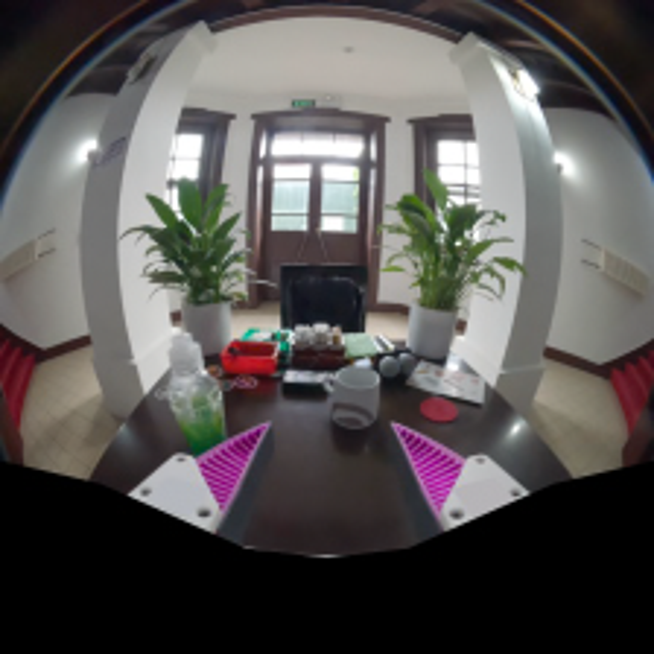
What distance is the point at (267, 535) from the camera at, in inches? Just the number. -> 9.2
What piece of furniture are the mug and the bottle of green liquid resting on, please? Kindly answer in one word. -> Table
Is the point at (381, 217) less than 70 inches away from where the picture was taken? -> No
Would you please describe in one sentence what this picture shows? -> A wide-angle view shows a gripper with magenta ribbed fingers over a dark tabletop holding a mug, a bottle of green liquid and various small items, with two potted plants, a dark chair and a glazed door beyond.
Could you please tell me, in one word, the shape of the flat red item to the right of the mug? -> Round
